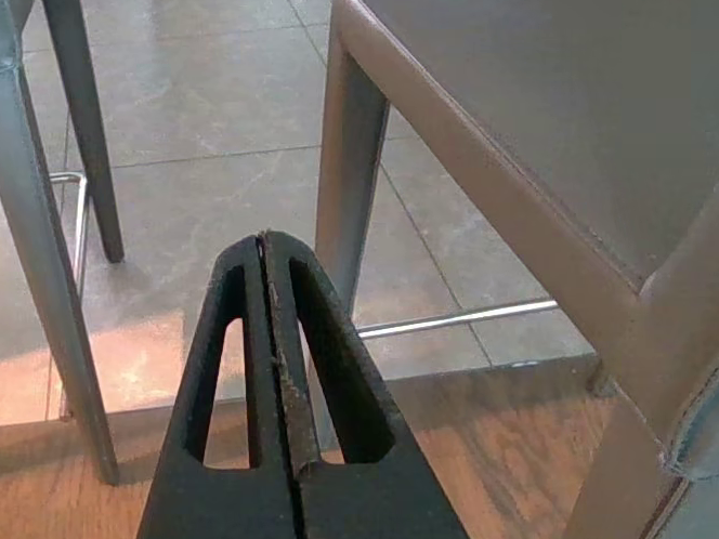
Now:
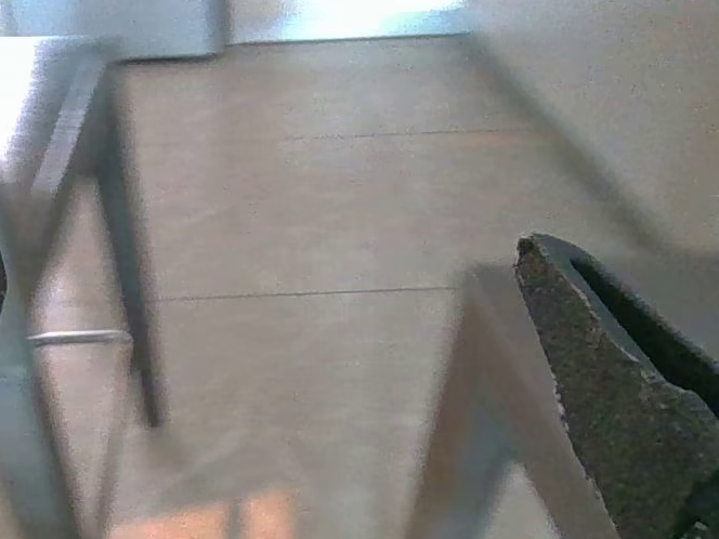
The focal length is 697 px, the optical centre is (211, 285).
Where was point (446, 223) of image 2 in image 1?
hidden
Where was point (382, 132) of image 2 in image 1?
[306, 23]
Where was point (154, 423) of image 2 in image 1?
[114, 258]
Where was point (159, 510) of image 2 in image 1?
[124, 321]
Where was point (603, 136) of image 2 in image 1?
hidden
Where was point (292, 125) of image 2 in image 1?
[224, 21]
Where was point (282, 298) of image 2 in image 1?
[221, 158]
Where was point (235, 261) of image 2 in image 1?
[177, 134]
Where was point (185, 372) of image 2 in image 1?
[139, 221]
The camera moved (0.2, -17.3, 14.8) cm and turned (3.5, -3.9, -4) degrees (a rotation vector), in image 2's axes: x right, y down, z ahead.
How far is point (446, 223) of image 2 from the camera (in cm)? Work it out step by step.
In image 1: hidden, so can't triangulate
Depth by eye ≈ 130.3 cm
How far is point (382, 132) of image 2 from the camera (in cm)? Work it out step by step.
In image 1: (306, 23)
Lens distortion: small
Corrected for the turn = (306, 23) rotated by (-3.5, 3.9, 4) degrees = (369, 76)
Disparity in y = 76 - 132 = -56 px
Pixels from centre = 76 - 285 = -209 px
Depth = (focal length * move down - pixels from centre * move ahead) / disparity = (697 * (-17.3) - (-209) * 14.8) / (-56) = (-12058.1 - (-3093.2)) / (-56) = -8964.9 / (-56) = 160.1 cm
